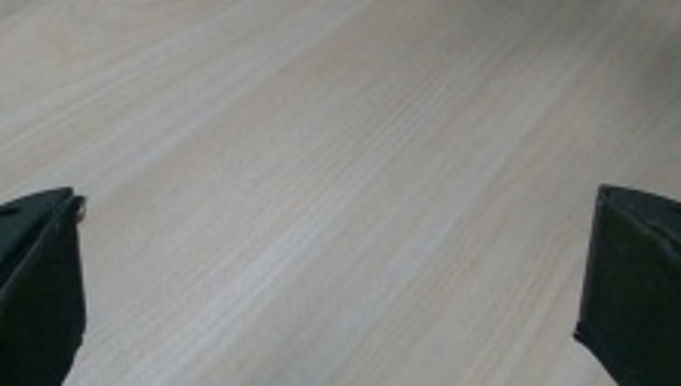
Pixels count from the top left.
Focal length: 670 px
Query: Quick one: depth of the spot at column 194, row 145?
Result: About 20.3 cm.
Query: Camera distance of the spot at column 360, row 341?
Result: About 17.3 cm.
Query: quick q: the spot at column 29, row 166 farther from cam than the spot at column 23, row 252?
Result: Yes.
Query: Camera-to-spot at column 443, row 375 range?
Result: About 17.3 cm.
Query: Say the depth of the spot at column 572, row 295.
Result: About 19.9 cm.
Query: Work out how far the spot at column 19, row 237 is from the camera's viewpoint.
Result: About 7.9 cm.
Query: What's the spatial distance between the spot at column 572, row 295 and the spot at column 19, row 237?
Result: About 16.2 cm.
